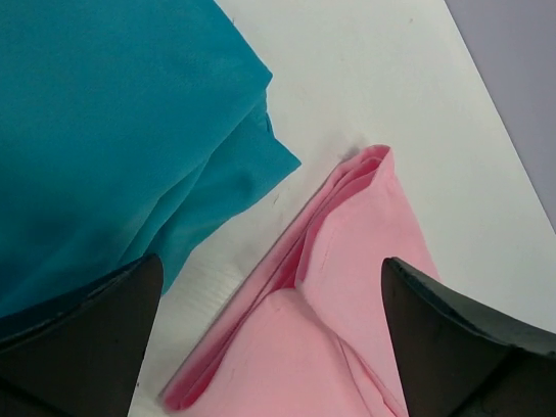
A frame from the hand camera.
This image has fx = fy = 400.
**Hit the teal shirt at pixel [117, 131] from its left side, as seen in the image: would it move toward the picture's middle?**
yes

**Bucketing x into two bins where bin 0 is the right half, which does the part of the teal shirt at pixel [117, 131] fall in, column 0 or column 1?**
column 1

